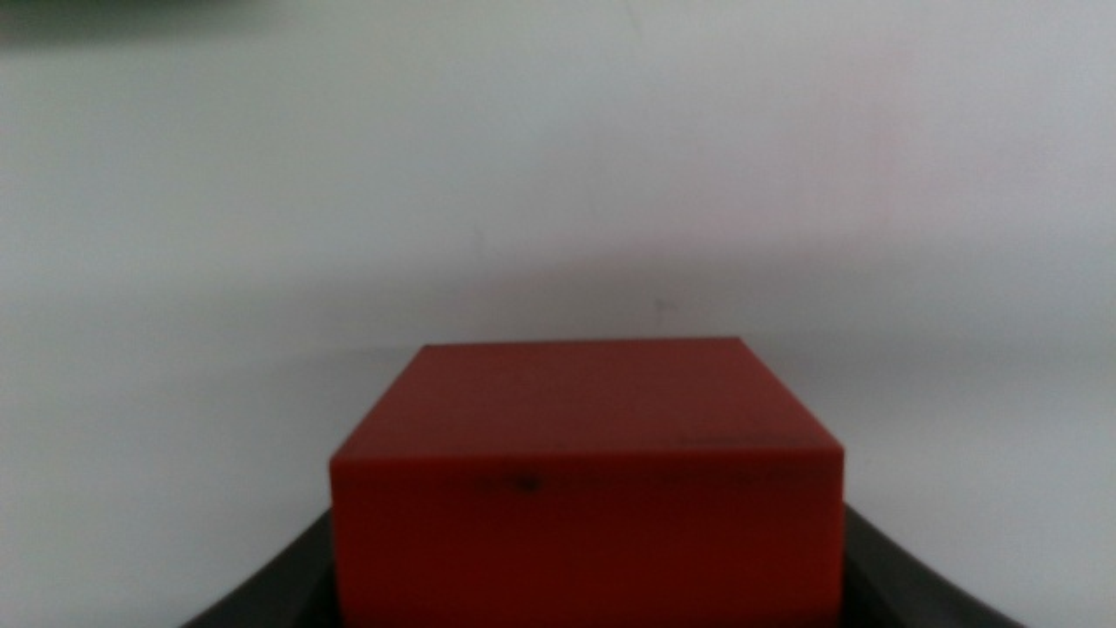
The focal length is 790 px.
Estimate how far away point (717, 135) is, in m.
0.116
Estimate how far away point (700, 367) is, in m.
0.107
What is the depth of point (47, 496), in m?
0.128
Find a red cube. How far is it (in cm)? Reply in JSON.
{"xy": [586, 498], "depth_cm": 7.7}
